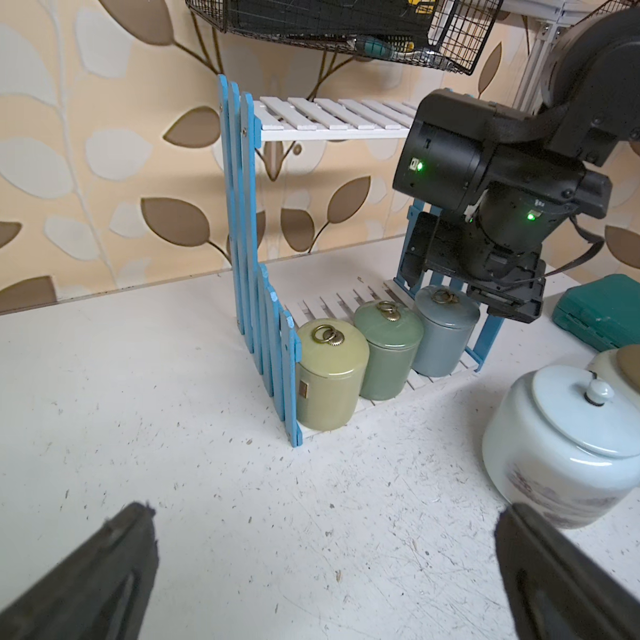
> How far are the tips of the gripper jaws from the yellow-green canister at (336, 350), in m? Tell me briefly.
About 0.253m from the yellow-green canister at (336, 350).
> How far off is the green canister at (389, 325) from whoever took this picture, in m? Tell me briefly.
Maybe 0.388m.
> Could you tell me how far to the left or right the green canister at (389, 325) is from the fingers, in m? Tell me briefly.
0.065m right to line up with the green canister at (389, 325).
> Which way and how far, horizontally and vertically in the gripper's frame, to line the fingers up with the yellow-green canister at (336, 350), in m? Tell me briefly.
Go 0.006m right and 0.095m down.
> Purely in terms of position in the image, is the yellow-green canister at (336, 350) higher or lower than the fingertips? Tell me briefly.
The yellow-green canister at (336, 350) is higher in the image.
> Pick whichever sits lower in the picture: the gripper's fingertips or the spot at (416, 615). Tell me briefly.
In the picture, the spot at (416, 615) appears lower than the gripper's fingertips.
